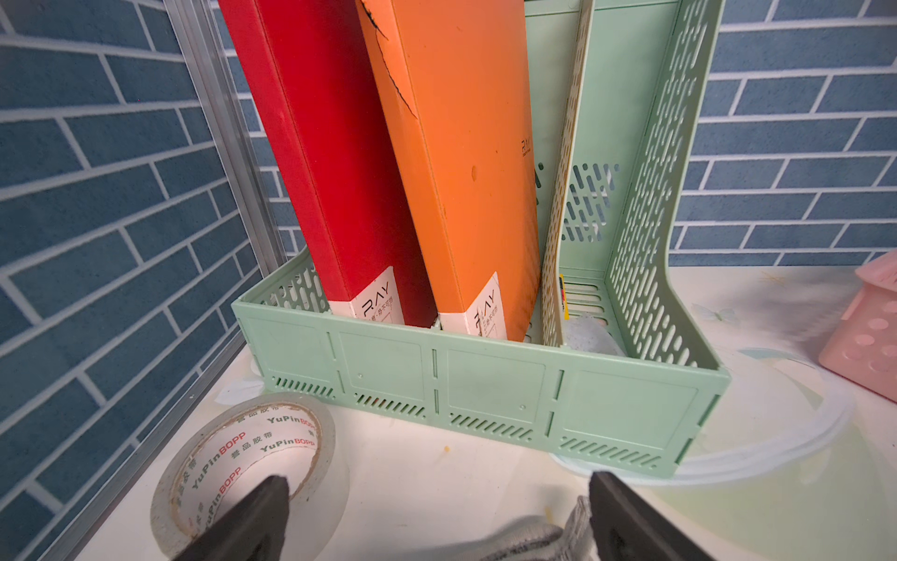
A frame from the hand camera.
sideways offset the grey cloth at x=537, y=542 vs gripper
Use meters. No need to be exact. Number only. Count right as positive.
0.05
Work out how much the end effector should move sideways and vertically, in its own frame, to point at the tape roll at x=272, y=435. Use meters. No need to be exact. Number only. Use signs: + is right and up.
[-0.12, -0.10]
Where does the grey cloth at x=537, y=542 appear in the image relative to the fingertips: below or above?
Below.
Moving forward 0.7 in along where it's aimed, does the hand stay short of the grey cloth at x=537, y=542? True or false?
True.
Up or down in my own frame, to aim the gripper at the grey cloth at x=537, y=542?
down
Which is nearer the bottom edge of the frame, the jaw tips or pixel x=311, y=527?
Pixel x=311, y=527.
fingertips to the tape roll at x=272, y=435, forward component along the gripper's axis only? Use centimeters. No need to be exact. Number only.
9
